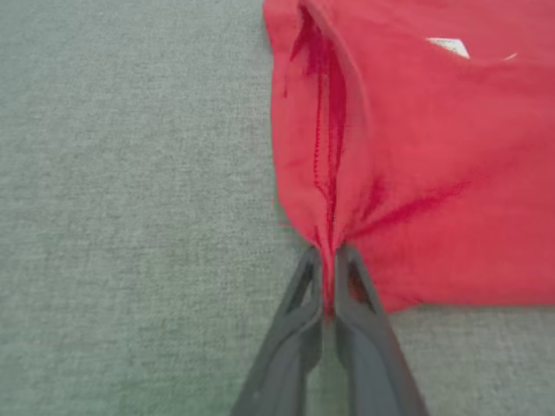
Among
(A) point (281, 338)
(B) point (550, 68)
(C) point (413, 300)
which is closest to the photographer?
(A) point (281, 338)

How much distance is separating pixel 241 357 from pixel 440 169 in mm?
89

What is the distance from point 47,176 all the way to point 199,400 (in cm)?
9.4

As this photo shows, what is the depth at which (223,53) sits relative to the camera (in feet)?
0.606

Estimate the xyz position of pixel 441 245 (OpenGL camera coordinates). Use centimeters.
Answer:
(5.1, -1.1, -11.1)

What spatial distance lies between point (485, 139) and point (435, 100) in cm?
2.7

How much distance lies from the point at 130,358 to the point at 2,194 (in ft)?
0.252

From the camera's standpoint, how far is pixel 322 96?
154 mm

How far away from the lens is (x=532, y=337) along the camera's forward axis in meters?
0.094

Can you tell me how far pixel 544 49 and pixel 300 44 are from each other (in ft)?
0.419

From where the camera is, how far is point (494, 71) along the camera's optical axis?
15.9cm

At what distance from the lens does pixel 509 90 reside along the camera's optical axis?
15.5 centimetres

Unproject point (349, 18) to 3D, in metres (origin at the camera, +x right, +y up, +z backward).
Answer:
(0.033, 0.087, -0.175)

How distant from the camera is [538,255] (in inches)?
4.20

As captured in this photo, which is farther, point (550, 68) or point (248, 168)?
point (550, 68)

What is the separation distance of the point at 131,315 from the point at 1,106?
0.381 ft

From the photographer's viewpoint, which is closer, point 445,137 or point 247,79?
point 445,137

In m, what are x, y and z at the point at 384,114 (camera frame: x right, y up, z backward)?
(0.041, 0.036, -0.143)

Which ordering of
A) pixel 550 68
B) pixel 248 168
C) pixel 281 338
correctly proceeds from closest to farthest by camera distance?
1. pixel 281 338
2. pixel 248 168
3. pixel 550 68

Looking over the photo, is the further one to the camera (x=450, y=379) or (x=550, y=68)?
(x=550, y=68)

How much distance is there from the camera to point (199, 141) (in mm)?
144

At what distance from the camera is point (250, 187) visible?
5.08 inches

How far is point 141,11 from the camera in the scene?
0.220 m
